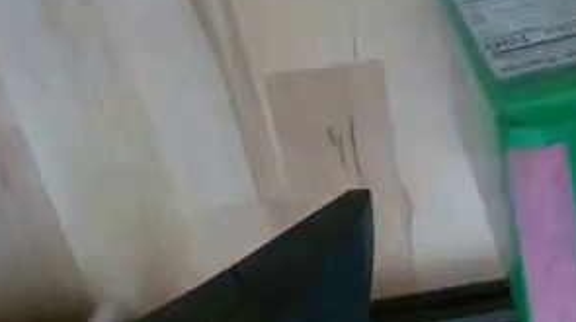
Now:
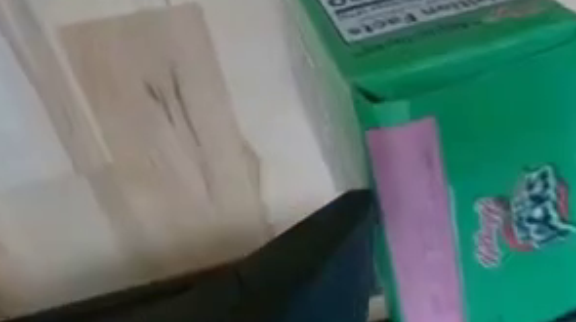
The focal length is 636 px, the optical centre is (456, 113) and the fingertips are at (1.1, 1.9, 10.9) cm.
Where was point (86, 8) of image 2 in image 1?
[291, 62]
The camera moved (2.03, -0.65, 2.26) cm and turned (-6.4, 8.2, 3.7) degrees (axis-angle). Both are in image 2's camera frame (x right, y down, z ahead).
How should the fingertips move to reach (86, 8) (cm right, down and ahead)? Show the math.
Match in image 1: (291, 62)
Lens distortion: small
Corrected for the turn = (291, 62) rotated by (6.4, -8.2, -3.7) degrees = (180, 0)
Parallax in x = 180 − 86 = 94 px
Pixels from centre = 180 − 456 = -276 px
Depth = (focal length × move right − pixels from centre × move ahead) / parallax = (636 × 2.03 − (-276) × 2.26) / 94 = (1291.08 − (-623.76)) / 94 = 1914.84 / 94 = 20.4 cm
Right of the camera = (x − centre x) × depth / focal length = (86 − 456) × 20.4 / 636 = -11.9 cm
Down from the camera = (y − centre y) × depth / focal length = (8 − 113) × 20.4 / 636 = -3.4 cm
Offset = (right, down, depth) − fingertips = (-11.9, -3.4, 20.4) − (1.1, 1.9, 10.9) = (-13.0, -5.3, 9.5) cm
Between the fingers? no
